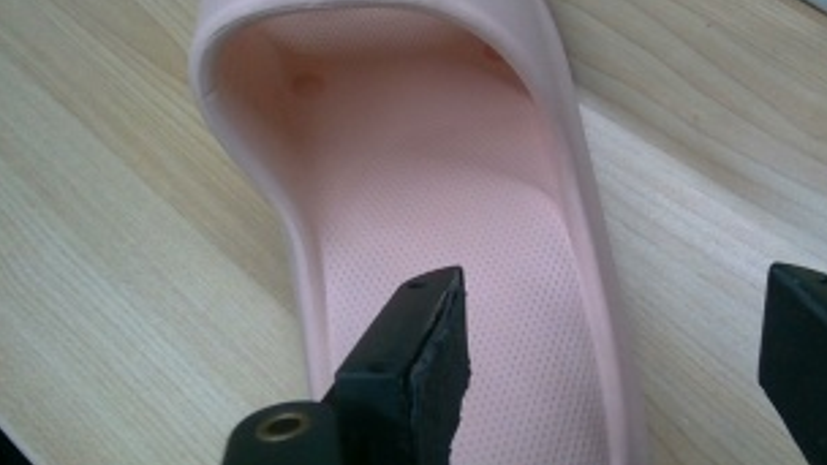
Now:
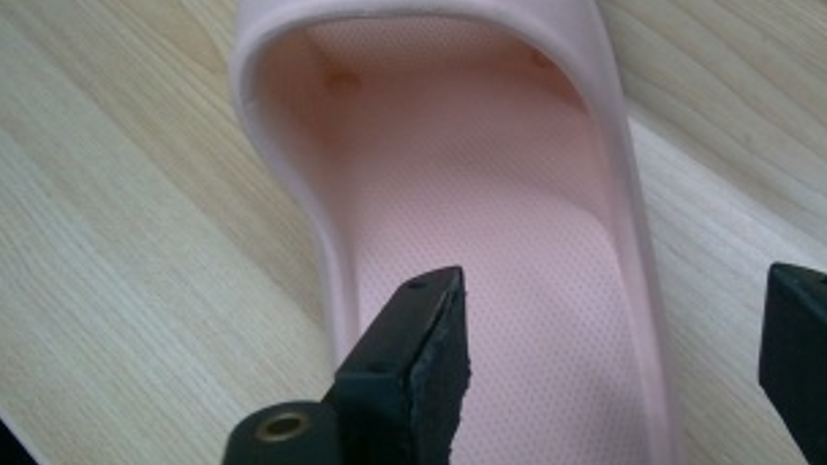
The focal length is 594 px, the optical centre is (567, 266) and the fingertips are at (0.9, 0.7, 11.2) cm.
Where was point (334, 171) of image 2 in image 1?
[299, 164]
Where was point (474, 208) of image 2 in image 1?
[434, 194]
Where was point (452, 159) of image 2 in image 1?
[413, 150]
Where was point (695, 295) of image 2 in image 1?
[649, 267]
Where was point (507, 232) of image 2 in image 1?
[465, 215]
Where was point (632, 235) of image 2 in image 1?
[581, 210]
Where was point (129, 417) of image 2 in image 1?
[113, 409]
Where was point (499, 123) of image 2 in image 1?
[456, 115]
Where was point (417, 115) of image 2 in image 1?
[379, 111]
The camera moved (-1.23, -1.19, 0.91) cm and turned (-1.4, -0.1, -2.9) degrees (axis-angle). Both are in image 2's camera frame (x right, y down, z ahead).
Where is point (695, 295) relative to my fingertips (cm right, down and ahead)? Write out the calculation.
Same point in image 1: (649, 267)
Lens distortion: small
Without the rotation = (649, 267) rotated by (1.4, 0.1, 2.9) degrees = (650, 257)
Parallax in x = 650 - 695 = -45 px
Pixels from centre = 650 - 567 = 83 px
Depth = (focal length * move right - pixels from centre * move ahead) / parallax = (594 * (-1.23) - 83 * 0.91) / (-45) = (-730.62 - 75.53) / (-45) = -806.15 / (-45) = 17.9 cm
Right of the camera = (x - centre x) * depth / focal length = (695 - 567) * 17.9 / 594 = 3.9 cm
Down from the camera = (y - centre y) * depth / focal length = (295 - 266) * 17.9 / 594 = 0.9 cm
Offset = (right, down, depth) - fingertips = (3.9, 0.9, 17.9) - (0.9, 0.7, 11.2) = (3.0, 0.2, 6.7) cm
Between the fingers? no
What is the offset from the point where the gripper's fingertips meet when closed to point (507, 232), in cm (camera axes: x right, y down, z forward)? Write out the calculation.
Same point in image 1: (465, 215)
Lens distortion: small
Without the rotation = (465, 215) rotated by (1.4, 0.1, 2.9) degrees = (469, 195)
Parallax in x = 469 - 507 = -38 px
Pixels from centre = 469 - 567 = -98 px
Depth = (focal length * move right - pixels from centre * move ahead) / parallax = (594 * (-1.23) - (-98) * 0.91) / (-38) = (-730.62 - (-89.18)) / (-38) = -641.44 / (-38) = 16.9 cm
Right of the camera = (x - centre x) * depth / focal length = (507 - 567) * 16.9 / 594 = -1.7 cm
Down from the camera = (y - centre y) * depth / focal length = (232 - 266) * 16.9 / 594 = -1.0 cm
Offset = (right, down, depth) - fingertips = (-1.7, -1.0, 16.9) - (0.9, 0.7, 11.2) = (-2.6, -1.7, 5.7) cm
Between the fingers? no
